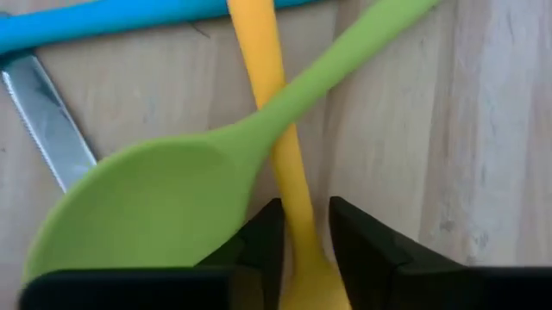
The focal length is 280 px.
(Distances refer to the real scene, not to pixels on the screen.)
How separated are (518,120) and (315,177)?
99 millimetres

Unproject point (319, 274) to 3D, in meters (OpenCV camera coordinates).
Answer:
(0.016, 0.044, 0.105)

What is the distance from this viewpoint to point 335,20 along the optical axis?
0.385 feet

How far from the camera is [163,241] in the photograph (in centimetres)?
9.3

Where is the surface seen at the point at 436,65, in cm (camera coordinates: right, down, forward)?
(7.0, -4.1, 12.2)

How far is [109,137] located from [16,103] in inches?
1.34

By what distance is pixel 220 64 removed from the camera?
11.2cm

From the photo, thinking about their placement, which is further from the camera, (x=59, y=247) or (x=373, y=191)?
(x=373, y=191)

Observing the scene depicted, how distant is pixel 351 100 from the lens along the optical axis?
0.12 meters

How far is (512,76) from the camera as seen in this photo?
126 mm

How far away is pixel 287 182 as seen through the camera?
9.5cm

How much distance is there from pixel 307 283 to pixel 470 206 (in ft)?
0.27

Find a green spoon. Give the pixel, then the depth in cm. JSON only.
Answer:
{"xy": [139, 207], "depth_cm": 9.2}

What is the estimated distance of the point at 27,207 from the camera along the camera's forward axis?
0.339 ft

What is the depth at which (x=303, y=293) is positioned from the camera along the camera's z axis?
0.10m

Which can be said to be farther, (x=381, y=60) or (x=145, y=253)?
(x=381, y=60)

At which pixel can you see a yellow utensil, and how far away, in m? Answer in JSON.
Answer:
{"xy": [292, 174], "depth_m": 0.094}

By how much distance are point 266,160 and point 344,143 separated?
0.114 feet

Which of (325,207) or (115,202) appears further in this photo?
(325,207)
